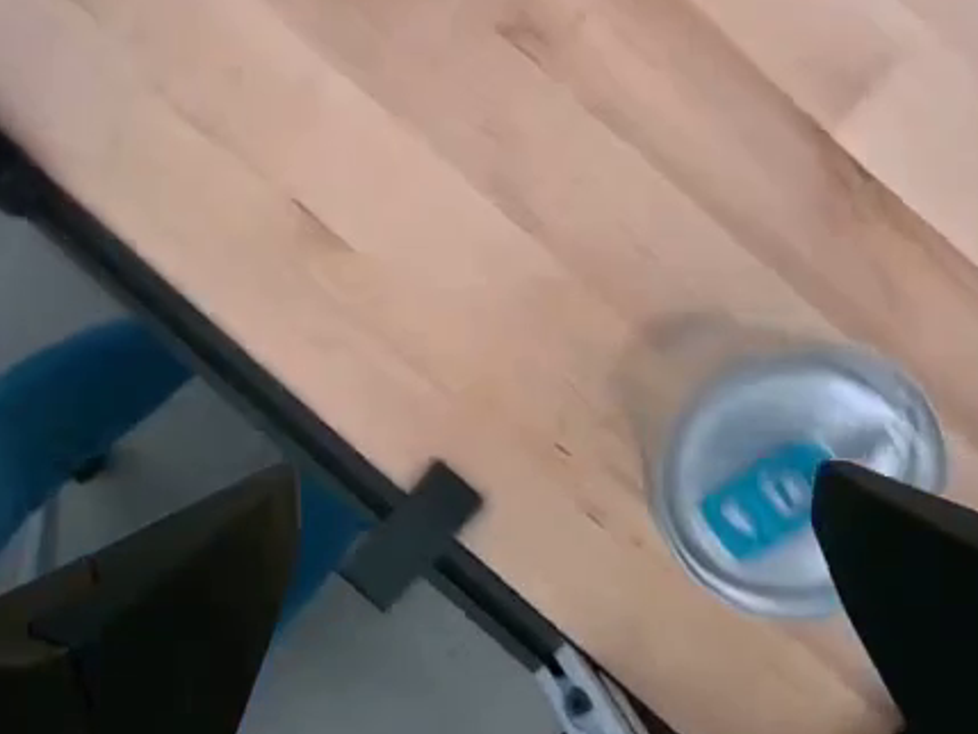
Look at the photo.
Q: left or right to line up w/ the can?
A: right
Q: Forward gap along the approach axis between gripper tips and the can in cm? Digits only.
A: 2.8
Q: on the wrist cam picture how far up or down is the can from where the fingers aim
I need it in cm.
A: 0.1 up
